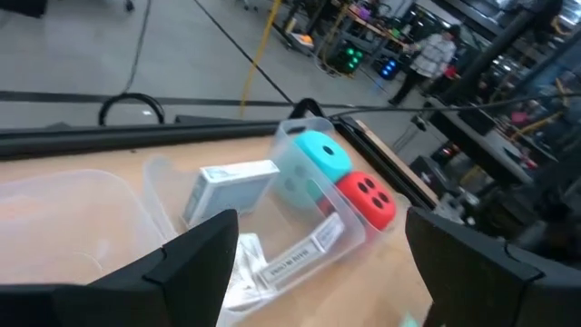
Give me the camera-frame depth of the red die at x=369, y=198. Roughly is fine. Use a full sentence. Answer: The red die at x=369, y=198 lies at roughly 360 mm from the camera.
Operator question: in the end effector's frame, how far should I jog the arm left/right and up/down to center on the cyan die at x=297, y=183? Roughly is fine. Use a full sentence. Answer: Aligning the claw with the cyan die at x=297, y=183 in the gripper frame takes 5 mm left and 90 mm down.
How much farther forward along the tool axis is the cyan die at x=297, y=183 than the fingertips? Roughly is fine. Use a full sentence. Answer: Along the gripper's pointing direction, the cyan die at x=297, y=183 lies ahead of the fingertips by 246 mm.
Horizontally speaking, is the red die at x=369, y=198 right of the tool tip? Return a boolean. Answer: True
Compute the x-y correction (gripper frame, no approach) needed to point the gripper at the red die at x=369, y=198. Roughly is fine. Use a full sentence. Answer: To center the red die at x=369, y=198 on the tool axis, the gripper moves 83 mm right and 104 mm down.
